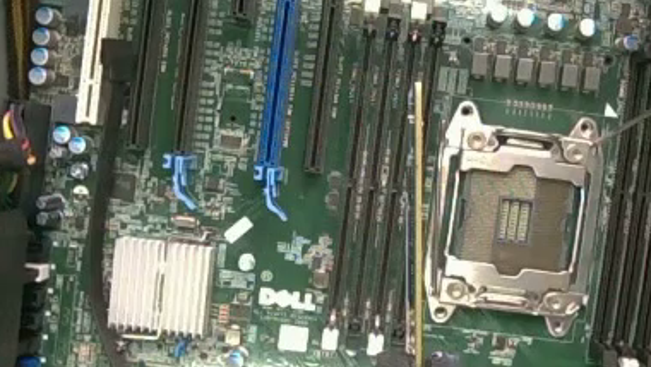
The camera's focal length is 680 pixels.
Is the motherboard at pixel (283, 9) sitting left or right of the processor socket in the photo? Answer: left
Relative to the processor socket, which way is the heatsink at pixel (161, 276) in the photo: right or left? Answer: left
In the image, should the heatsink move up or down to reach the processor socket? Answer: up
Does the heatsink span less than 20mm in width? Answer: nope
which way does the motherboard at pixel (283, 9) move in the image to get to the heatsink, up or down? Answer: down
